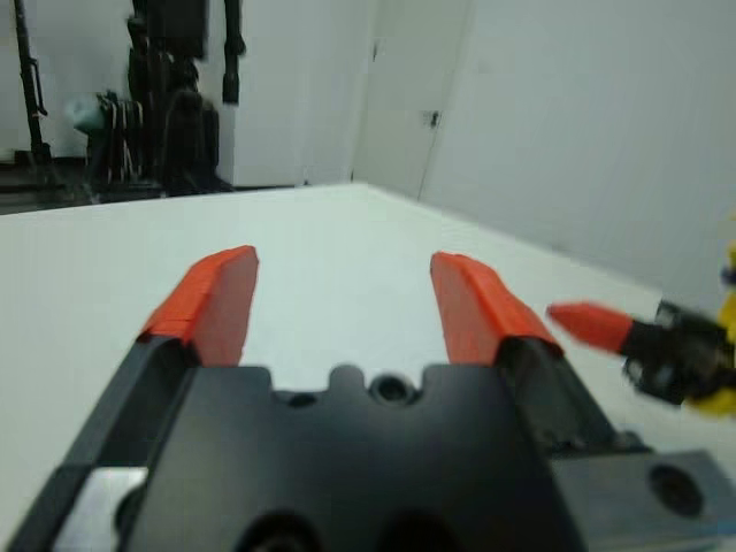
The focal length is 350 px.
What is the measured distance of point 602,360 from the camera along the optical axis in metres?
0.39
